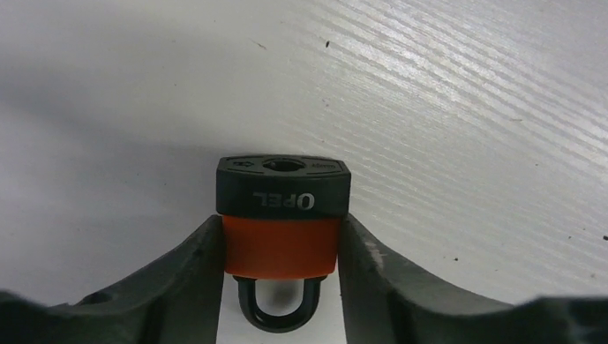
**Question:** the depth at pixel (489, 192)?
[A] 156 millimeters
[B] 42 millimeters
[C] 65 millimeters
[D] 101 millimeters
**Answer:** A

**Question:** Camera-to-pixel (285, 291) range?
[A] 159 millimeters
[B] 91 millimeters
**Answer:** A

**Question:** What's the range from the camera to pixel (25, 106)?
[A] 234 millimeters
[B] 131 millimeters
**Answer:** B

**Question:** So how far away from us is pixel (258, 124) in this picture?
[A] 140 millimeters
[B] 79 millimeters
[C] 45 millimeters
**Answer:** A

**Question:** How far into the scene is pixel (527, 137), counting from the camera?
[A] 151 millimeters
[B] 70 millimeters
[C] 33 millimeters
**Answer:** A

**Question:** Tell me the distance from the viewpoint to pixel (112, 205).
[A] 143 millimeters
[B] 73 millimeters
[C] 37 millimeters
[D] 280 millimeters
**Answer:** A

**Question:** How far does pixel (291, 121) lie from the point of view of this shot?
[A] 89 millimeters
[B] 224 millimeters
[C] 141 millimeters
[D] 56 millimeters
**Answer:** C

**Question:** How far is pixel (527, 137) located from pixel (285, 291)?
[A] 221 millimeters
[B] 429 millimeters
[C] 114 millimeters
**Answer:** C

